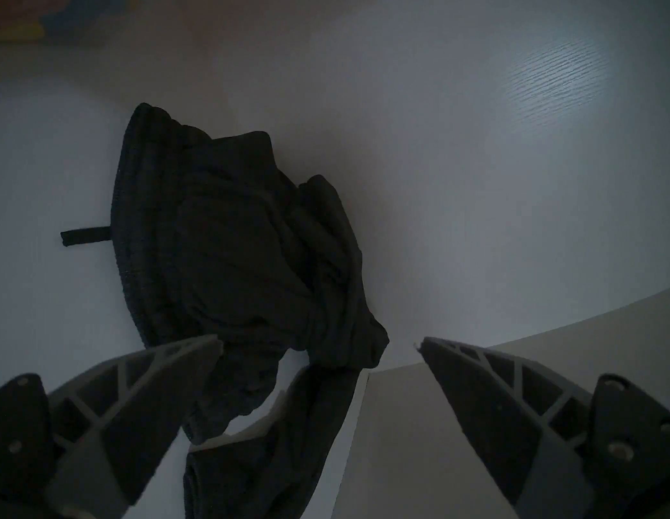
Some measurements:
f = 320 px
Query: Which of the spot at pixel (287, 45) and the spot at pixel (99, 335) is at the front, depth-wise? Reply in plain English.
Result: The spot at pixel (99, 335).
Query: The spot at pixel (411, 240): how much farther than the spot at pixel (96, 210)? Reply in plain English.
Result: Roughly 0.224 m farther from the camera.
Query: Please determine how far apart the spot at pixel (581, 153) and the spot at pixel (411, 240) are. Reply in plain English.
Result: Approximately 0.226 m.
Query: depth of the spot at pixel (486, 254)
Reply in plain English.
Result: Around 0.398 m.
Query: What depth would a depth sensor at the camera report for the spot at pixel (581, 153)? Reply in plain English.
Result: The camera is 0.321 m from the spot at pixel (581, 153).
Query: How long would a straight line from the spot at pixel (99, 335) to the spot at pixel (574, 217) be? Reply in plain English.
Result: roughly 0.477 m
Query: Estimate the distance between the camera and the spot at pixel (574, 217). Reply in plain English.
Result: Depth: 0.349 m.
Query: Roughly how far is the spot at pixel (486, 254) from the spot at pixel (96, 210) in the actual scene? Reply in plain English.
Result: I'd say 0.414 m.
